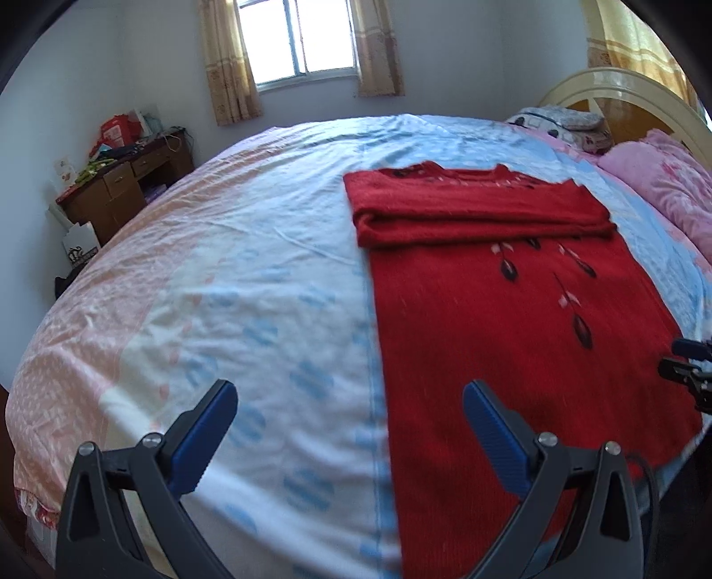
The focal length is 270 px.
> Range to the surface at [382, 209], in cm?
The camera is 26.1 centimeters from the surface at [382, 209].
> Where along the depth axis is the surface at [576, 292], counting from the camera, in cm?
Roughly 17.7 centimeters.
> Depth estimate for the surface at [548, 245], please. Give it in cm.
I'd estimate 22.4 centimeters.
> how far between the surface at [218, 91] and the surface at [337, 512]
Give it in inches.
I'd say 94.4 inches.
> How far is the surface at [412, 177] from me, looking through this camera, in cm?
The surface at [412, 177] sits about 38.1 centimeters away.
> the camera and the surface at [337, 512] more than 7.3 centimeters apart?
yep
